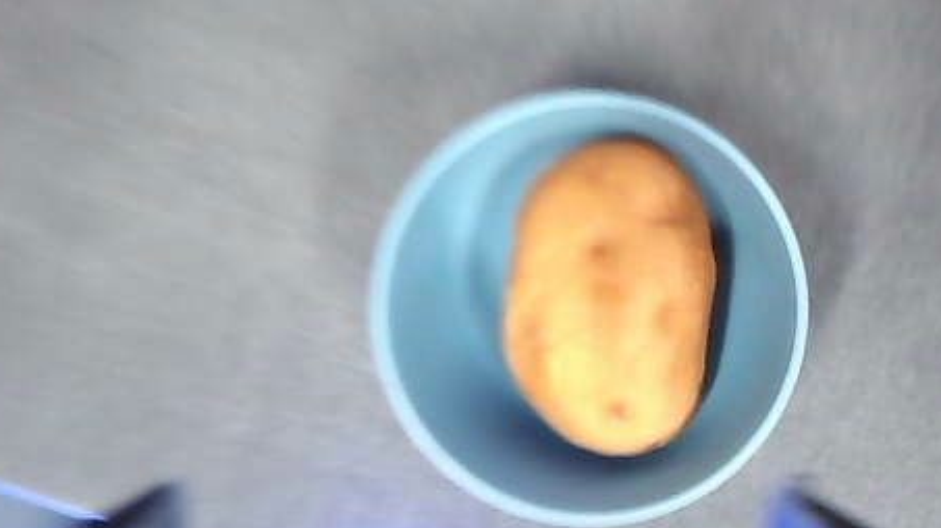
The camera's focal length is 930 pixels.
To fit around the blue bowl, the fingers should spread 4.7 in.
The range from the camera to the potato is 10.0 in.
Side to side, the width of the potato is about 2.2 in.
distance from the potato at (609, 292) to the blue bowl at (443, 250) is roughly 2.4 in
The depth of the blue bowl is 11.4 in.
